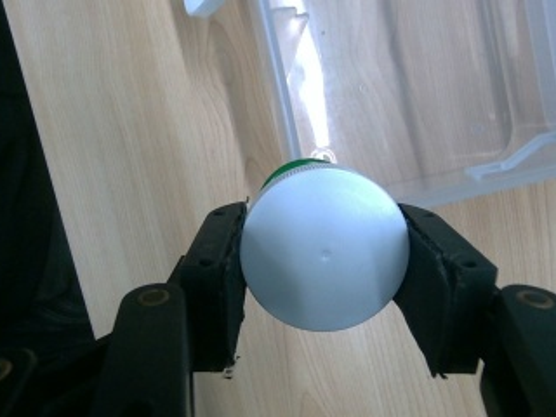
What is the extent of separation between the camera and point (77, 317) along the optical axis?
37.1 cm

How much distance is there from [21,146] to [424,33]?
0.322 metres

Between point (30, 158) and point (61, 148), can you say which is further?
point (30, 158)

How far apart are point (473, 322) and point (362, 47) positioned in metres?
0.243

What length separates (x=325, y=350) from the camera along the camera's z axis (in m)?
0.278

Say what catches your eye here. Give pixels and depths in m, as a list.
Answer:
- white-capped bottle [322,256]: 0.084 m

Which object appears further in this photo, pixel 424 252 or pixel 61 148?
pixel 61 148

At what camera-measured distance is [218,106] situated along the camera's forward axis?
10.41 inches

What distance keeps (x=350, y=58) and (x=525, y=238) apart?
7.59 inches

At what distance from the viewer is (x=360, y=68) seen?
27.0cm

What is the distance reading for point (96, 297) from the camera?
0.266 m

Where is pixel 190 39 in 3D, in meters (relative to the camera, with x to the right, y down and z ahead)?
(-0.060, -0.117, 0.261)

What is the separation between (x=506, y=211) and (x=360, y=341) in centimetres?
15.0

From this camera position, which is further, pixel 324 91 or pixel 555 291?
pixel 555 291

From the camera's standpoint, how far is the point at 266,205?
0.276 ft

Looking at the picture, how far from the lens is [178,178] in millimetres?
265

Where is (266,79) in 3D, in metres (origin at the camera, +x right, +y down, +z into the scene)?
(-0.008, -0.091, 0.266)

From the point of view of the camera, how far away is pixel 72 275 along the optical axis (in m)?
0.338
